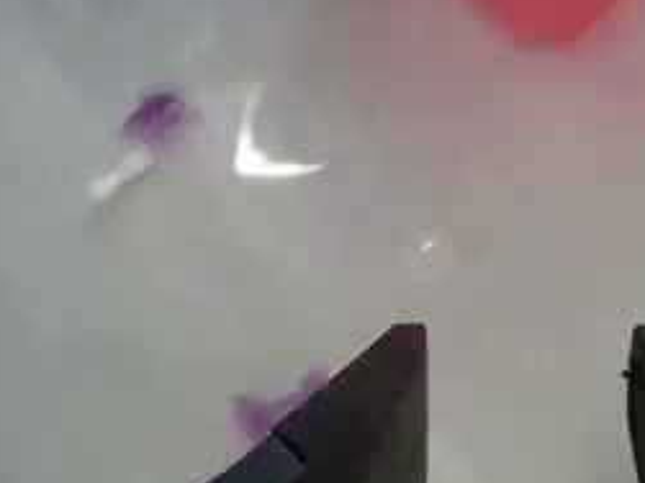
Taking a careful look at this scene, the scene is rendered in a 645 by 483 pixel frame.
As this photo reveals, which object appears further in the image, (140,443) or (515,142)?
(140,443)

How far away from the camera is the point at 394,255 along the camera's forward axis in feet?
0.84

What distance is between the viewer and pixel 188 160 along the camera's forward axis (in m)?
0.30

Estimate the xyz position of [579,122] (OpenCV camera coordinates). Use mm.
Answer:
(75, -35, 237)

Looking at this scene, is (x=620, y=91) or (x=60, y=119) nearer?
(x=620, y=91)

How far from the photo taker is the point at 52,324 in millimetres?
313

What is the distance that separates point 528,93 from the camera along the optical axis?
0.25 m

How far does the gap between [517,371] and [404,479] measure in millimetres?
149

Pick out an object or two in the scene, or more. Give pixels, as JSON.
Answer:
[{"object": "purple trinket", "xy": [273, 407]}]

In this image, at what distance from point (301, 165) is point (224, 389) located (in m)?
0.07

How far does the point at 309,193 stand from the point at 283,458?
0.678 feet

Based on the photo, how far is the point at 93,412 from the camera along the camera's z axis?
0.29 m

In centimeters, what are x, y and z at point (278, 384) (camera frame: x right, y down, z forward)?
(-1.2, 4.3, 26.2)

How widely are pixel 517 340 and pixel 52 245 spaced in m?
0.18

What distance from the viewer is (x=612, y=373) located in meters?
0.21

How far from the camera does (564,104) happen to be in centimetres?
24.1

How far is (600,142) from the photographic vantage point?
9.15 inches

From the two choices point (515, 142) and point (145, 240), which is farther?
point (145, 240)
